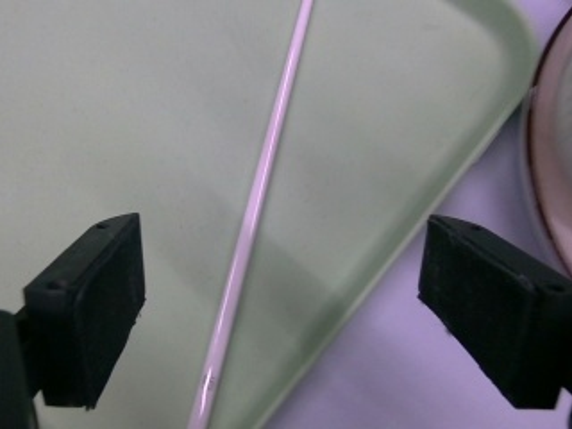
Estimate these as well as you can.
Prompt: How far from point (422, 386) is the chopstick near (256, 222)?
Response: about 0.092 m

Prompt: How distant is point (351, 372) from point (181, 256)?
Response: about 0.083 m

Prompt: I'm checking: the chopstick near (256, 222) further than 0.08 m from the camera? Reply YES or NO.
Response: YES

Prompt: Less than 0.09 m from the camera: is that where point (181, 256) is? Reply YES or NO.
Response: NO

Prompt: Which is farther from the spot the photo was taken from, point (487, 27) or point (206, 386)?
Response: point (487, 27)

